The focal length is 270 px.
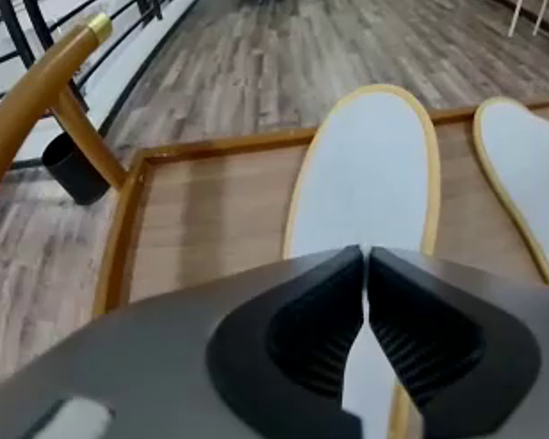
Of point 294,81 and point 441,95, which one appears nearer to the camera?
point 441,95

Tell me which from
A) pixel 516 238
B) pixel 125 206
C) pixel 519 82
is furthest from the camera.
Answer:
pixel 519 82

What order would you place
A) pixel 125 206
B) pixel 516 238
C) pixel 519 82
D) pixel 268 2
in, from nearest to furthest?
pixel 516 238, pixel 125 206, pixel 519 82, pixel 268 2

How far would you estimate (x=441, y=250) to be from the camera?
181 mm

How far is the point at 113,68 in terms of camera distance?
5.583 ft

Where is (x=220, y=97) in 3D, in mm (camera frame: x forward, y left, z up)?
(1449, 337, 661)

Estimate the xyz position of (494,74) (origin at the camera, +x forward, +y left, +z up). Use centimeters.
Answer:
(112.2, -136.7, 83.6)

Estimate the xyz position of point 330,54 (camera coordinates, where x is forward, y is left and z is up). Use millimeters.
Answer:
(1502, -325, 1066)

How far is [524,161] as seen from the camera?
17.7cm

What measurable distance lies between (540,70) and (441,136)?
2019 millimetres

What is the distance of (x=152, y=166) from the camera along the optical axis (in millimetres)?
273

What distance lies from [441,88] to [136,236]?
1553mm

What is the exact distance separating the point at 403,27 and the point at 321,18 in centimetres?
73.7

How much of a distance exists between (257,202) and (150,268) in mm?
100

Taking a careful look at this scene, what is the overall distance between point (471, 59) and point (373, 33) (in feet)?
2.612

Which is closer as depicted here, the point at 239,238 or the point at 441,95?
the point at 239,238

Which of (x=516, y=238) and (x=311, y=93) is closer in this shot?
(x=516, y=238)

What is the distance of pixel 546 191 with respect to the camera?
0.163 m

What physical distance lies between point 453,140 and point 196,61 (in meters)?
1.965

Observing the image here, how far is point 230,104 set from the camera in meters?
1.396

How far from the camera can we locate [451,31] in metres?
1.455

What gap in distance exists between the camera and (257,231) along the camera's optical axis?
21.9cm

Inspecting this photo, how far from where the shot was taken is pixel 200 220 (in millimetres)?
235
